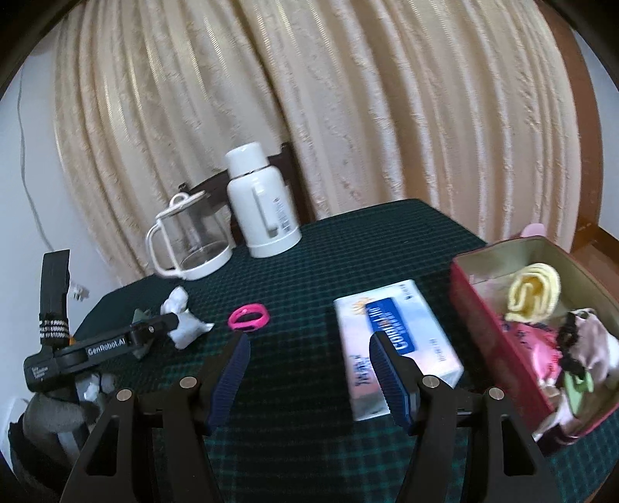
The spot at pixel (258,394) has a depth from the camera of 229 mm.
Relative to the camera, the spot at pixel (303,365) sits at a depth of 250 mm.
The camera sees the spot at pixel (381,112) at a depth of 530 mm.
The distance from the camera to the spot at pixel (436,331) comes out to 181 mm.
